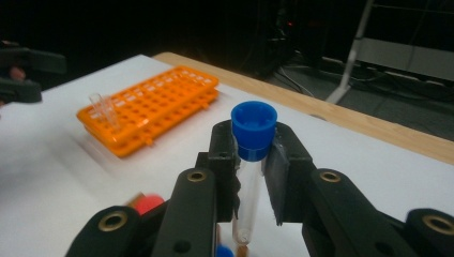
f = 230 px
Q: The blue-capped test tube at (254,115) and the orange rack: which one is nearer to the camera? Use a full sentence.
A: Of the blue-capped test tube at (254,115) and the orange rack, nearest the camera position is the blue-capped test tube.
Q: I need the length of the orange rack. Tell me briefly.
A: Lengthwise, the orange rack comes in at around 242 millimetres.
